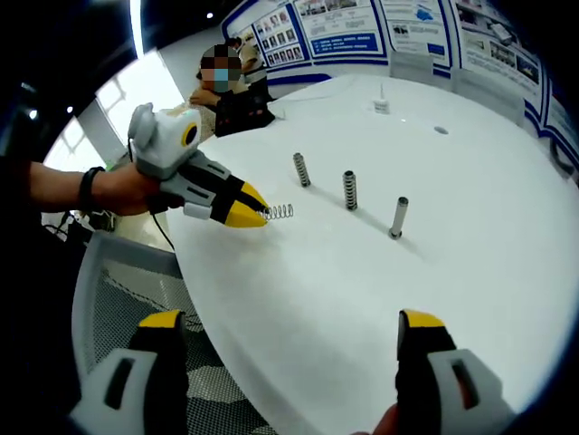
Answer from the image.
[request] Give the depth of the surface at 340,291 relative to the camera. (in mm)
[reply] 184
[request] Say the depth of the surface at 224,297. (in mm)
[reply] 214
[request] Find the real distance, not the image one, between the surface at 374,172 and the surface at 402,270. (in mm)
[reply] 167
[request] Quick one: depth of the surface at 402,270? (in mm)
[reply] 176
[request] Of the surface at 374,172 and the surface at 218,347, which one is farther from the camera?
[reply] surface at 374,172
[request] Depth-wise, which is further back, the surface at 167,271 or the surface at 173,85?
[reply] surface at 173,85
